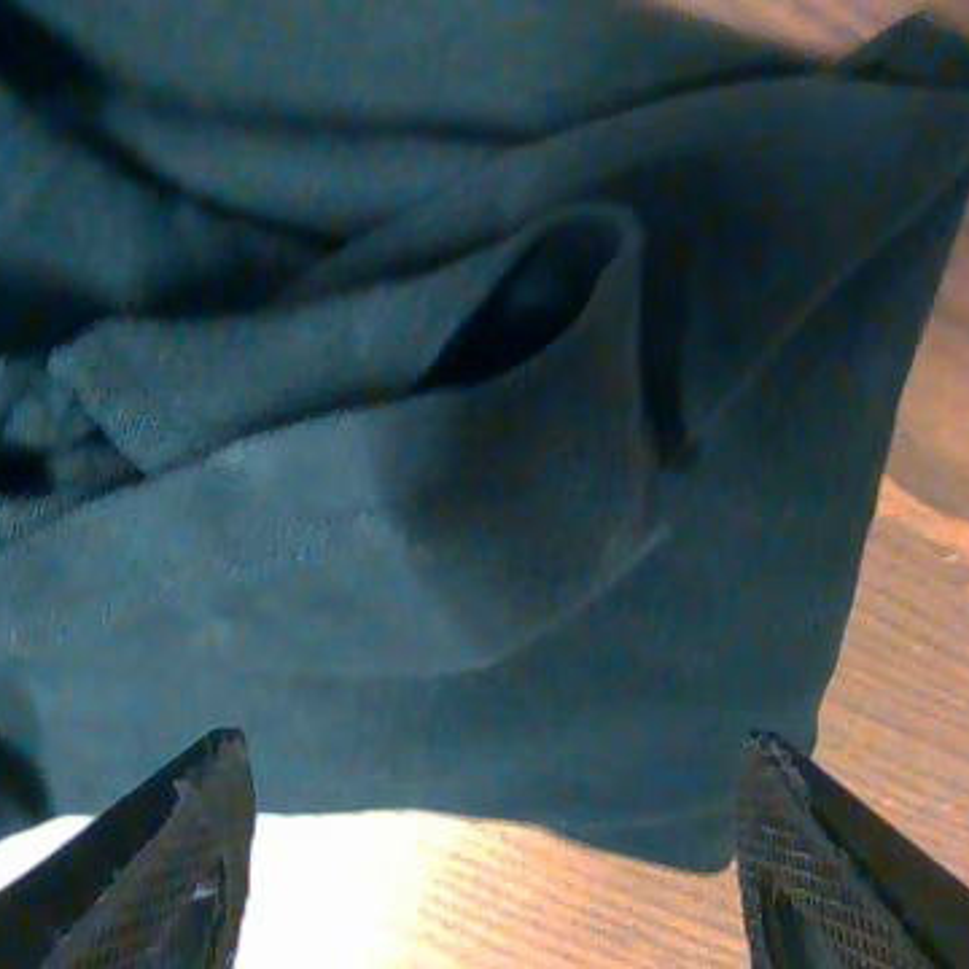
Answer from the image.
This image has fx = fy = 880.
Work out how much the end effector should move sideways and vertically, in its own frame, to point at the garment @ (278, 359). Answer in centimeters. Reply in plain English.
To center the garment @ (278, 359) on the tool axis, the gripper moves 3.8 centimeters left and 2.7 centimeters up.
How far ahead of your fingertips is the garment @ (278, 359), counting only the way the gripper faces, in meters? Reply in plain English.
Moving straight along its axis, the tool tip reaches the level of the garment @ (278, 359) after 0.075 meters.
